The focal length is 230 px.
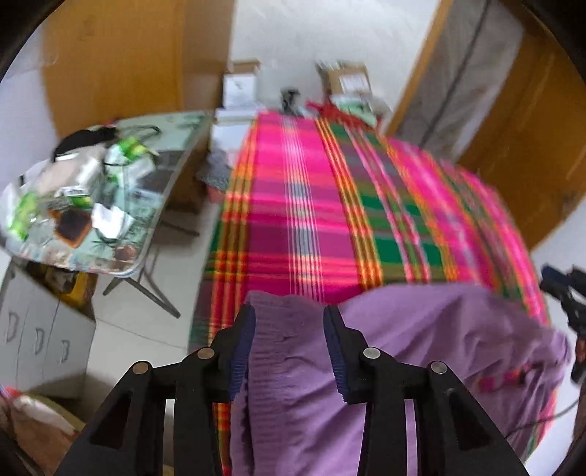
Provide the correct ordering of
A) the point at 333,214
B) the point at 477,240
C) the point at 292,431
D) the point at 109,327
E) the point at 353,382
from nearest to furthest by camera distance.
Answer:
the point at 353,382
the point at 292,431
the point at 333,214
the point at 477,240
the point at 109,327

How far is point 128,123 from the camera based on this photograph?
543 mm

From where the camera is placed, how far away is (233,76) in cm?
84.0

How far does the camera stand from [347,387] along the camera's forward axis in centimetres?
6.6

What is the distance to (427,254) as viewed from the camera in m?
0.268

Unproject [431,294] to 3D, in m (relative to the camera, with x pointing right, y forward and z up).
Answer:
(0.153, 0.211, -0.046)

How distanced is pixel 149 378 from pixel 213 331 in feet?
0.402

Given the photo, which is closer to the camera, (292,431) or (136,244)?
(292,431)

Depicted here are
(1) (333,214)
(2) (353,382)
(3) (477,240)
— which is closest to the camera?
(2) (353,382)

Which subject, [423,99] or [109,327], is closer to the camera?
[109,327]

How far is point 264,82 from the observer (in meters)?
0.965

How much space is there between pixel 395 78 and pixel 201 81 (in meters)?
0.968

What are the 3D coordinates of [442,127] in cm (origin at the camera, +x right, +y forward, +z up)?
(116.2, 125.1, 95.9)

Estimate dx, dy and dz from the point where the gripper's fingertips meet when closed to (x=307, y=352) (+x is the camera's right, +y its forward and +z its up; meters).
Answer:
(0.013, 0.031, -0.042)

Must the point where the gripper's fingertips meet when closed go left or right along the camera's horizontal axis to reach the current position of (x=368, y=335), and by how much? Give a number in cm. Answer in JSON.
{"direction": "right", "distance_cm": 6.6}

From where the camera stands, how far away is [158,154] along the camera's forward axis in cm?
46.7

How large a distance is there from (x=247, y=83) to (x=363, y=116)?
0.581 m

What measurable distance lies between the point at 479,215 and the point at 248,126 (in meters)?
1.005

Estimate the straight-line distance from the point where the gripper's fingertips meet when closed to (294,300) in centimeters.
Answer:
4.7

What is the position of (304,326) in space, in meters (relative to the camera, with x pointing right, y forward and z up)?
(0.010, 0.171, -0.058)

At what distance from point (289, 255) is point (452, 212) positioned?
33.4 cm

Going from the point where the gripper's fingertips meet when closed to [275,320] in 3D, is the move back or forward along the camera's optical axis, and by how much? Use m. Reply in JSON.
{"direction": "forward", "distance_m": 0.038}

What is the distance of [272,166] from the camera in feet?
0.994

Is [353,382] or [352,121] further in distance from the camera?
[352,121]

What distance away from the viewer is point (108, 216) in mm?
334

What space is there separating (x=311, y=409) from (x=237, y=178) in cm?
26.8

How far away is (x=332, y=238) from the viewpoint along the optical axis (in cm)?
25.1
